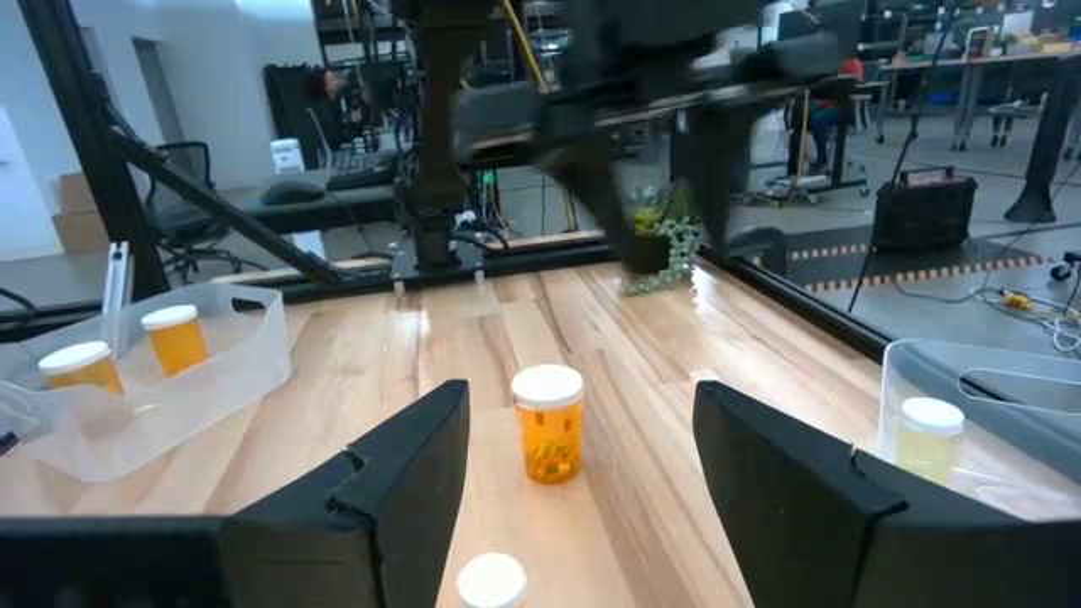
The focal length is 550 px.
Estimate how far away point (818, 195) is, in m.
4.28
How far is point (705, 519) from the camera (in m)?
0.32
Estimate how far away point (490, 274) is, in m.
0.74
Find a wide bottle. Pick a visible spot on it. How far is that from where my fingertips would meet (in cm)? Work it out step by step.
Where the fingertips would meet: at (589, 399), depth ≈ 10.9 cm
Wide bottle: at (548, 421), depth ≈ 34.0 cm
Forward = object depth - fingertip depth = 34.0 - 10.9 = 23.1 cm
Right of the fingertips ≈ -0.4 cm
Down from the fingertips ≈ 5.3 cm
Distance = √(forward² + right² + down²) = √(23.1² + (-0.4)² + 5.3²) = 23.7 cm
